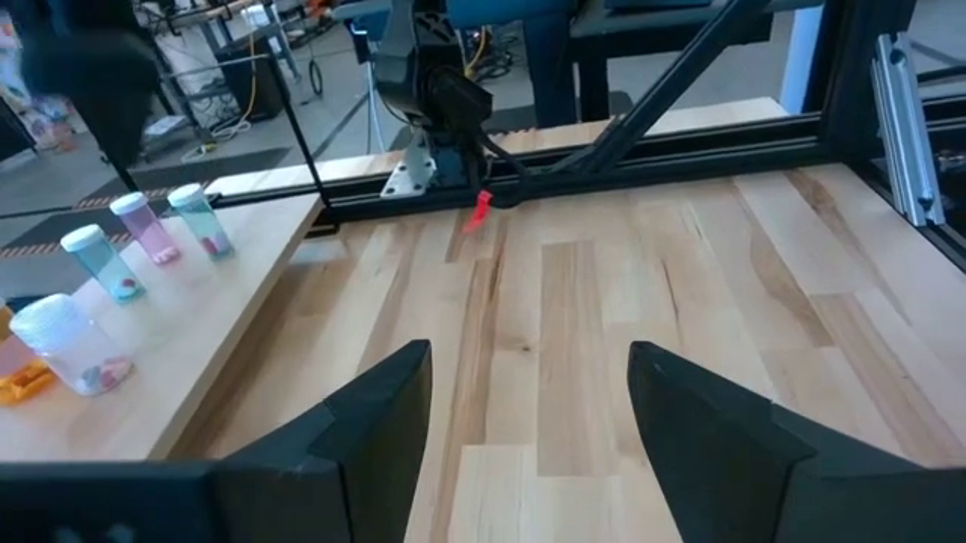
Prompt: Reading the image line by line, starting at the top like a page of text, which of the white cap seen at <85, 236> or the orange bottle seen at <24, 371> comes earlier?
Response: the white cap

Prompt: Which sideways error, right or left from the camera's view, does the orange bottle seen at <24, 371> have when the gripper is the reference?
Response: left

